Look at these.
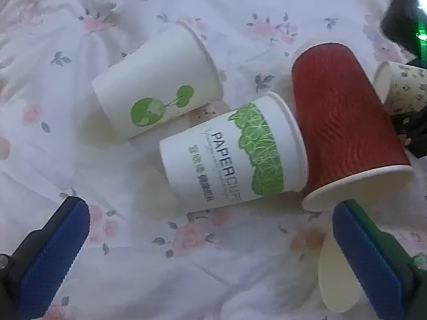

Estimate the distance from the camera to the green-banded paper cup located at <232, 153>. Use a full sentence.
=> The distance between the lens and the green-banded paper cup located at <232, 153> is 0.170 m.
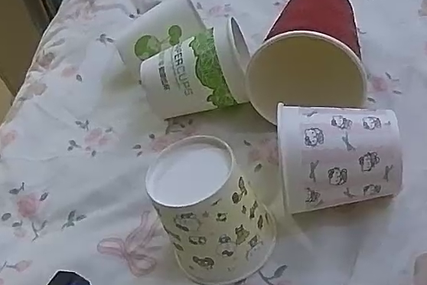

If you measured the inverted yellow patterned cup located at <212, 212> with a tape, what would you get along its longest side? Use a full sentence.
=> Along its longest axis, the inverted yellow patterned cup located at <212, 212> measures 0.093 m.
